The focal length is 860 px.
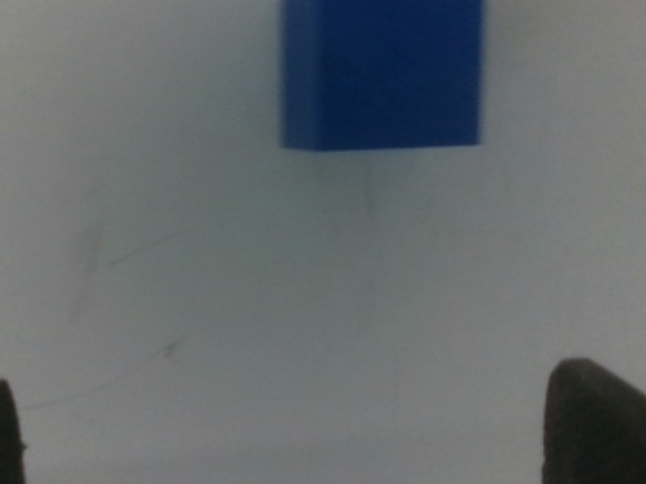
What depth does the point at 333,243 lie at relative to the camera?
0.30 meters

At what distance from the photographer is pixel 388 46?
0.782 ft

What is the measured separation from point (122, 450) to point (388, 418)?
0.10 meters

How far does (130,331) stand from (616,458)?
0.700ft

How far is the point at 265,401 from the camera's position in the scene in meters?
0.30

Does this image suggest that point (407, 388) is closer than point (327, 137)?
No

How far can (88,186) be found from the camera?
0.28 m

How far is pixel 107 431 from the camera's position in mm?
293

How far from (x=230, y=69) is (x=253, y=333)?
0.300ft

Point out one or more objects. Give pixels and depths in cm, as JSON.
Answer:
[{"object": "blue cube", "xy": [388, 59], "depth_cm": 23.9}]

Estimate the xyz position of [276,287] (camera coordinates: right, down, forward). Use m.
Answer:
(-0.016, 0.016, 0.300)

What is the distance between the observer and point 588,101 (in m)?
0.31

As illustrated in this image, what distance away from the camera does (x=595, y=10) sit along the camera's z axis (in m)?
0.31

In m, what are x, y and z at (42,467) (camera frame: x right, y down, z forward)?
(-0.095, 0.077, 0.289)

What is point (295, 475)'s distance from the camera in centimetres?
30.9

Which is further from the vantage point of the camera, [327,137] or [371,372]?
[371,372]

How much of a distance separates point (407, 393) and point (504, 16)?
13.8 centimetres
